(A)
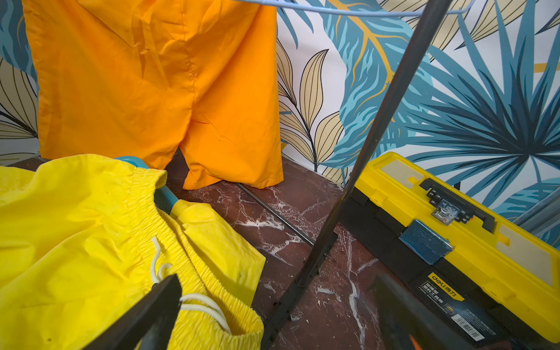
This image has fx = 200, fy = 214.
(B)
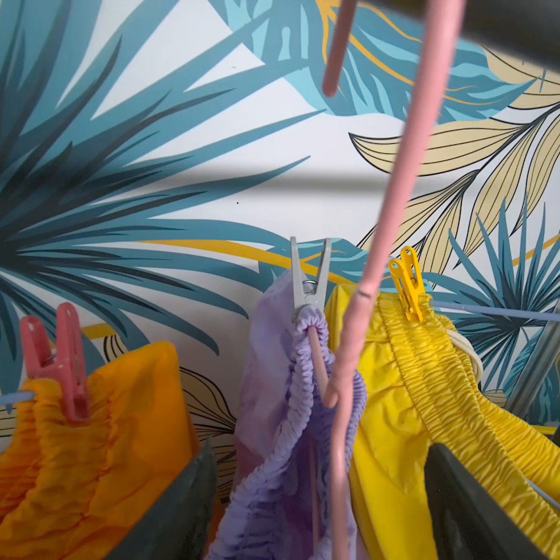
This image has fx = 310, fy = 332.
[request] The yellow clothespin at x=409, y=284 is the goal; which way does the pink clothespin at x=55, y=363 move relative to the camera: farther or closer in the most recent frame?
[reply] farther
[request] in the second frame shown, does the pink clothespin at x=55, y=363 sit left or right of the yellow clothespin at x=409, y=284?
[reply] left
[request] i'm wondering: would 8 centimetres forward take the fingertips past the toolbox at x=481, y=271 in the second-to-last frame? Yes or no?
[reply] no
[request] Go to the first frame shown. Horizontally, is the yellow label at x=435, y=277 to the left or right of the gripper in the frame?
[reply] right
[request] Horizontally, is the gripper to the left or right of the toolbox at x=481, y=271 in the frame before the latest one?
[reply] left
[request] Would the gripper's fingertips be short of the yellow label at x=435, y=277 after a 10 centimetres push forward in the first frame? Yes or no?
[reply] yes
